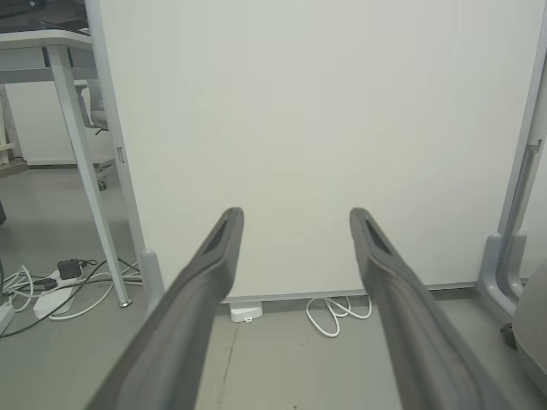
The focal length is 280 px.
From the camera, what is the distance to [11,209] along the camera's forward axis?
6.347ft

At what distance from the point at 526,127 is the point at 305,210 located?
59.3cm

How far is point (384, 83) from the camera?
23.53 inches

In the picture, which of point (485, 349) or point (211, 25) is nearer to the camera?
point (211, 25)

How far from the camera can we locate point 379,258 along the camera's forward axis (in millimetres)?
76

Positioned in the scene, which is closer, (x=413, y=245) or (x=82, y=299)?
(x=413, y=245)

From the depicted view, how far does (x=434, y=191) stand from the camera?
2.241 feet

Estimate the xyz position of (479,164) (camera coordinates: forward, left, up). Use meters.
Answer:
(0.653, -0.526, 0.103)

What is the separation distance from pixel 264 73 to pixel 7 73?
2.532 ft

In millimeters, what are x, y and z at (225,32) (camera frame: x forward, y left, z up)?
(580, 100, 360)

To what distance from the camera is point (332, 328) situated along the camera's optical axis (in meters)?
0.777

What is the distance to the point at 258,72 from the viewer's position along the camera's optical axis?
60.4cm

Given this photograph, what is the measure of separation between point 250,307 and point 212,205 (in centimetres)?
33.4

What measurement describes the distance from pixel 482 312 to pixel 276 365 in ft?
2.039

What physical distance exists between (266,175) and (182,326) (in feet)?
2.063

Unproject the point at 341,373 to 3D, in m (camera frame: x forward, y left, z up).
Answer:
(0.651, -0.159, -0.398)

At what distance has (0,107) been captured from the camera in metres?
2.890

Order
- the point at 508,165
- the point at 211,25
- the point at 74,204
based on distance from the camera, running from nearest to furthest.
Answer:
the point at 211,25 → the point at 508,165 → the point at 74,204

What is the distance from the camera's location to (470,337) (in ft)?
2.271

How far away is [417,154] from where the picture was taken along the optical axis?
0.651m

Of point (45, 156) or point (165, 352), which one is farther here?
point (45, 156)

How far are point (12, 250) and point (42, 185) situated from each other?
1266mm

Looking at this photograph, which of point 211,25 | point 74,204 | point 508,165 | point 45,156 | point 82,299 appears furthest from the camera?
point 45,156
